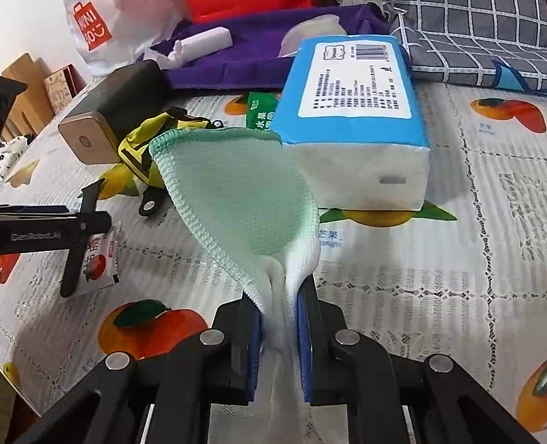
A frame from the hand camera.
What's farther from the viewpoint: the fruit-print tablecloth located at (521, 171) or pixel (296, 420)? Return JSON. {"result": "fruit-print tablecloth located at (521, 171)"}
How far away does the tissue pack located at (352, 121) sit from the point where this was shot, in centimeters? Return JSON. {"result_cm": 15.4}
What is the distance between the camera and pixel (417, 124), in centimeters? Return JSON. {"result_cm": 14.4}
Tell me the distance from the viewpoint to pixel (134, 295). In centimeters, please. Return JSON. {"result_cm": 18.6}
What's the depth of pixel (148, 301) in this frame, in centimeters? Return JSON. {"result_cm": 18.1}
